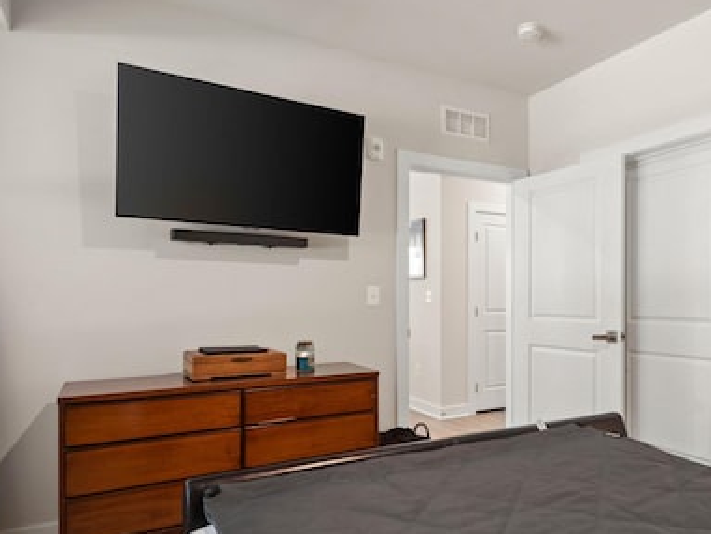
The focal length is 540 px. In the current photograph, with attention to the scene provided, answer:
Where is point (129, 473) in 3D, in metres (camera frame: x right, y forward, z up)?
(-0.89, 2.29, -0.84)

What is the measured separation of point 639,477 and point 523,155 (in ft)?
10.1

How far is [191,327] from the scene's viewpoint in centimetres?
293

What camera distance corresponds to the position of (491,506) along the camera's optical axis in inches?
42.9

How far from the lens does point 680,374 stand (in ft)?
9.35

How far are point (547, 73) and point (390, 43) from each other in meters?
1.11

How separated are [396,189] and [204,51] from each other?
129cm

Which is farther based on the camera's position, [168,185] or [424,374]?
[424,374]

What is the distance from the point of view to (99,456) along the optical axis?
2.25 metres

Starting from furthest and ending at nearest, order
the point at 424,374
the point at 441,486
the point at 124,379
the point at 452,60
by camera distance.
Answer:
1. the point at 424,374
2. the point at 452,60
3. the point at 124,379
4. the point at 441,486

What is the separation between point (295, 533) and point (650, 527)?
2.24 ft

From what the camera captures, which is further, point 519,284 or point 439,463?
point 519,284

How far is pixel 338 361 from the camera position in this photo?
3.26 m

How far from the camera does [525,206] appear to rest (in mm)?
3751

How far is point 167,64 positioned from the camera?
9.84 feet

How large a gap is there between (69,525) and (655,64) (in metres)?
3.64

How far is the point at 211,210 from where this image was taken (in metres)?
2.80

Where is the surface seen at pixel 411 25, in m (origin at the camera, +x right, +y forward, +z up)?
(0.33, 3.04, 1.32)

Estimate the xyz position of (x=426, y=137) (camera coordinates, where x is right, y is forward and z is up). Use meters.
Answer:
(0.49, 3.58, 0.85)

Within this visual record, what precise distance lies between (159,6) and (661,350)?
3.33 metres

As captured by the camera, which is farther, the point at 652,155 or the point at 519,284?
the point at 519,284

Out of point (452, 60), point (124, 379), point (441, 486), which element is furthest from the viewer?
point (452, 60)

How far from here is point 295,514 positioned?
1095 mm
